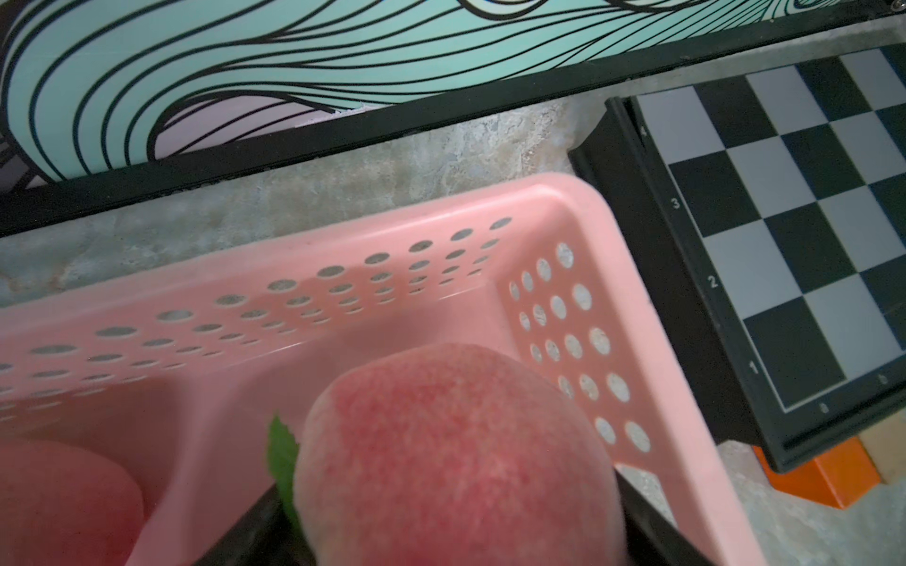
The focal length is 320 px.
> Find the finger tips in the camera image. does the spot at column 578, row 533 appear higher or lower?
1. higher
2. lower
2
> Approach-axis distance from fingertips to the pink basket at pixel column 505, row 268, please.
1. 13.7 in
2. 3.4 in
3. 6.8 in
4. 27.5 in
2
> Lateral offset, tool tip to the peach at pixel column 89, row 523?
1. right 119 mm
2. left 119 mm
2
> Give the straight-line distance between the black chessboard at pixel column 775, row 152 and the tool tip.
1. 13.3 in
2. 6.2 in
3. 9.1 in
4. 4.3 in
3
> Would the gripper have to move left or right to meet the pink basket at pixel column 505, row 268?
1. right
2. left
1
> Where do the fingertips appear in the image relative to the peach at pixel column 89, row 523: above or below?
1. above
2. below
1
